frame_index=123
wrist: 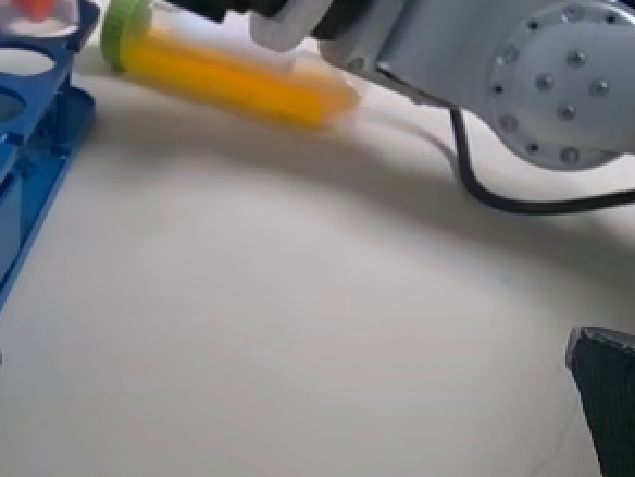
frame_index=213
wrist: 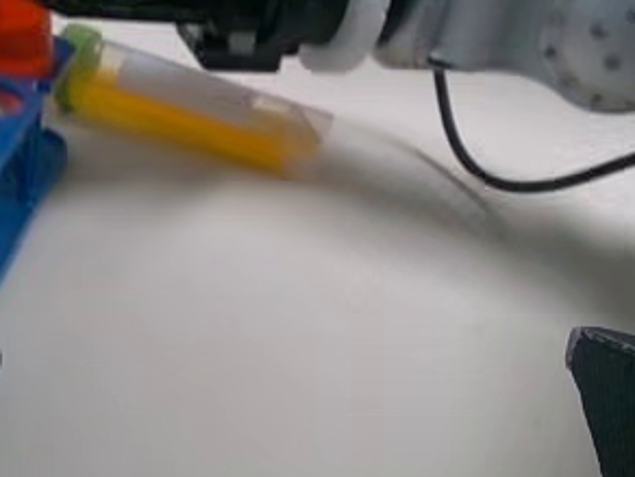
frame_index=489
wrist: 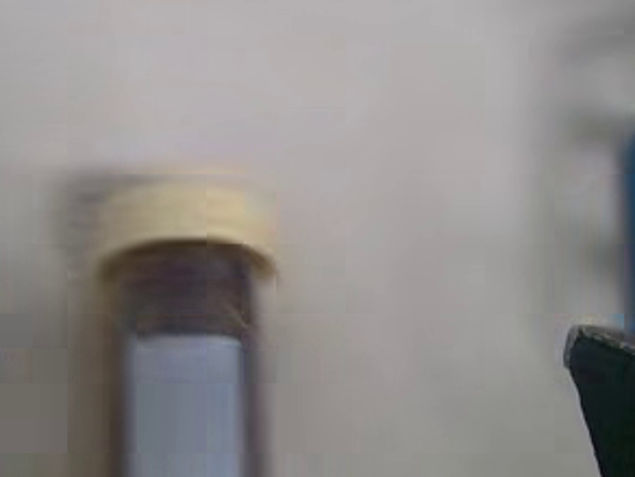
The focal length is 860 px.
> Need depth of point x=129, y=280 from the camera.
156 mm
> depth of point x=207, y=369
147 mm
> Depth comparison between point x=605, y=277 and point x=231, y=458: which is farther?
Point x=605, y=277
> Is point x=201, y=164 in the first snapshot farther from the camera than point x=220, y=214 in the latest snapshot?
Yes
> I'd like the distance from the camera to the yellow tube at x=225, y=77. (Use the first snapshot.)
367 mm
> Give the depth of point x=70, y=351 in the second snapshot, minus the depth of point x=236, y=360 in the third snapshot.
84 mm
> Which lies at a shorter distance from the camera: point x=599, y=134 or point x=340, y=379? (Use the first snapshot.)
Point x=340, y=379
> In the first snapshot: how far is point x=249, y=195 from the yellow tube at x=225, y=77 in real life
74 mm
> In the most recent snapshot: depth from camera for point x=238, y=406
146 mm
